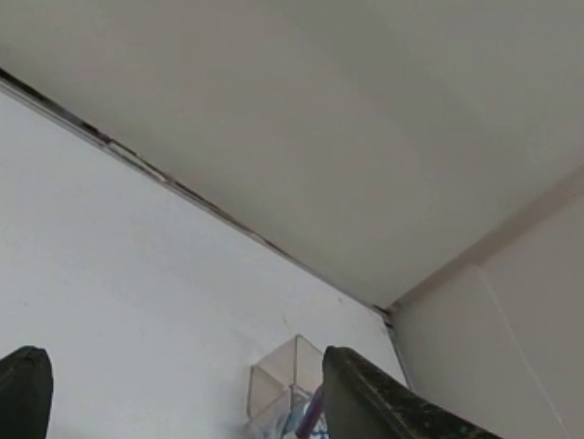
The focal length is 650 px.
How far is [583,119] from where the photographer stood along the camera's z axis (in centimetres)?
89.4

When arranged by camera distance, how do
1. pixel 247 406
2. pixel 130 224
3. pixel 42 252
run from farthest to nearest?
1. pixel 130 224
2. pixel 247 406
3. pixel 42 252

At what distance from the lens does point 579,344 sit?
876 millimetres

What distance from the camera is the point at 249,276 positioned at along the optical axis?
76.3 cm

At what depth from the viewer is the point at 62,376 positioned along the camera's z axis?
1.442 ft

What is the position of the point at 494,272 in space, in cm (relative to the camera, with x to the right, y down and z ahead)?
(29.6, 8.1, 100.2)

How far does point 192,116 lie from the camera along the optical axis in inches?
28.92

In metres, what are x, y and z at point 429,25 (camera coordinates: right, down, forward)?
(0.143, -0.203, 0.737)

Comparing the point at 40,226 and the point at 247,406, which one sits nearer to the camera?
the point at 40,226

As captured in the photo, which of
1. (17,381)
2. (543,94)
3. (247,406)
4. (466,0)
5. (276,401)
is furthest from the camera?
(543,94)

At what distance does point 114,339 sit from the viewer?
1.662ft

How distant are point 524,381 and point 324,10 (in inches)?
21.70

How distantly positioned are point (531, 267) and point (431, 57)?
369mm

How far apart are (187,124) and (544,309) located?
548 mm

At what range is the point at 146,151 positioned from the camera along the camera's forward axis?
29.50 inches

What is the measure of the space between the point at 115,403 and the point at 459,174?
59.8cm

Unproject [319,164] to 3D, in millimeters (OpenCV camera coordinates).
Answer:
(32, -67, 832)

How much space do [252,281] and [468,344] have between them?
388 millimetres

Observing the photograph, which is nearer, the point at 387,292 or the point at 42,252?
the point at 42,252

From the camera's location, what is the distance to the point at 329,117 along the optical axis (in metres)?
0.787

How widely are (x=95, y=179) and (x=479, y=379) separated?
612 mm

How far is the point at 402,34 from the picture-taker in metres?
0.735

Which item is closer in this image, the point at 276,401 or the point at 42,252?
the point at 42,252
